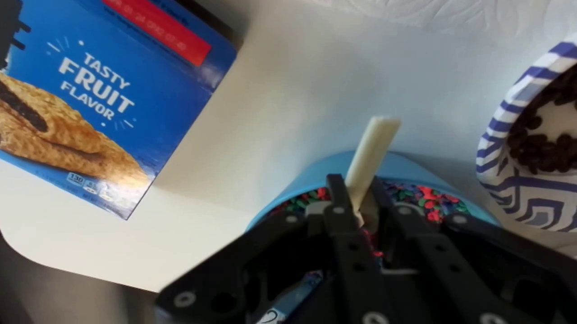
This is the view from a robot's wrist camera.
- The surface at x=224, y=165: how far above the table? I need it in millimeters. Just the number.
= 0
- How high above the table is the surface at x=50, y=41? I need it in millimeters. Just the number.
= 43
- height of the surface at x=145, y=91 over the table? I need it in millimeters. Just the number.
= 41
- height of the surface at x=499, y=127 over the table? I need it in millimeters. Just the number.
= 35
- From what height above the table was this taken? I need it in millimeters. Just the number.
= 196
